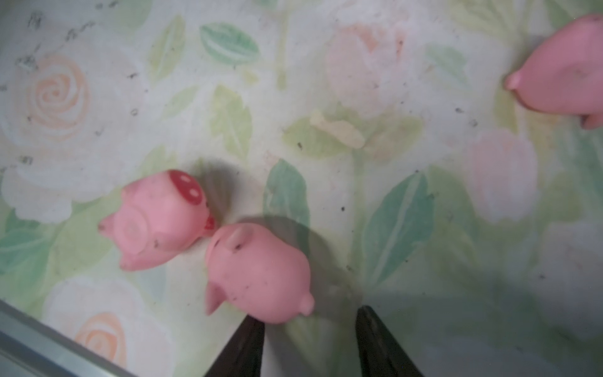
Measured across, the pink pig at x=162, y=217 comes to 0.04 m.
